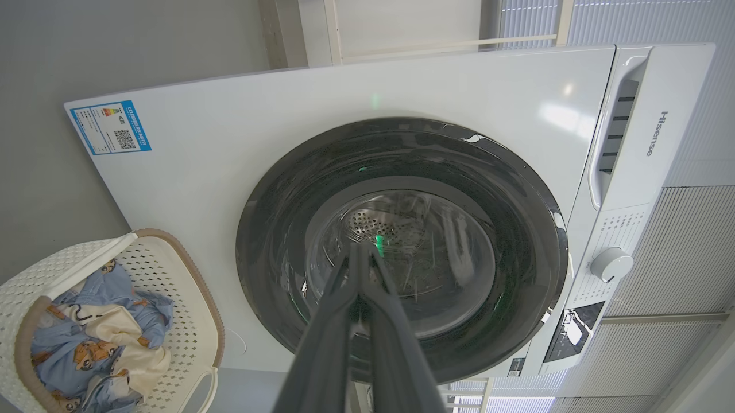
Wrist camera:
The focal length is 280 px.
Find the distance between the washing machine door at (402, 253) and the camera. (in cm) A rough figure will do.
About 46 centimeters.

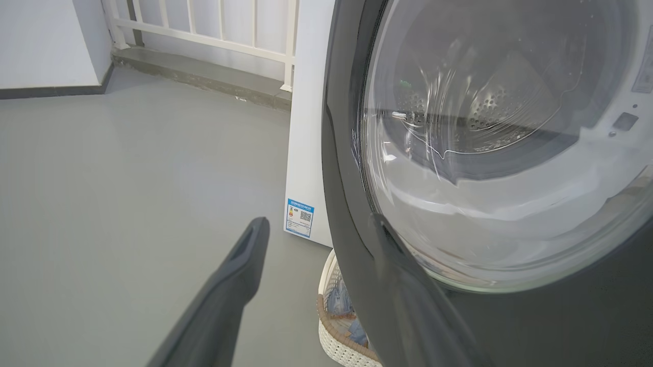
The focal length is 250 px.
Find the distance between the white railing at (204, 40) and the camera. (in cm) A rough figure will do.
About 116 centimeters.

